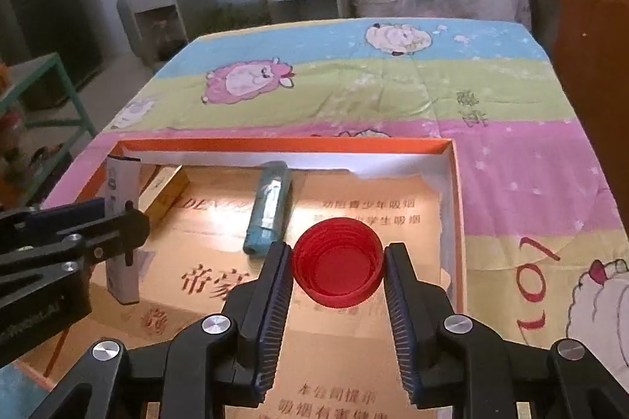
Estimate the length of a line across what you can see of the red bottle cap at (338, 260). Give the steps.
Actual size ≈ 3.1 cm
Edges: (338, 217), (338, 309)
Apparent size = 309 - 217 = 92 px
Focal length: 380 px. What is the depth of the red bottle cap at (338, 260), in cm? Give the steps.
Depth = focal length × actual size / apparent size = 380 × 3.1 / 92 = 12.8 cm
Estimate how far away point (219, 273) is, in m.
0.227
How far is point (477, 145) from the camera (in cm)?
30.2
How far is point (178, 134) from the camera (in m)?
0.369
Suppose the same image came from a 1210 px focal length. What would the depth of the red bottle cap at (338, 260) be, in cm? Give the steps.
Depth = focal length × actual size / apparent size = 1210 × 3.1 / 92 = 40.8 cm
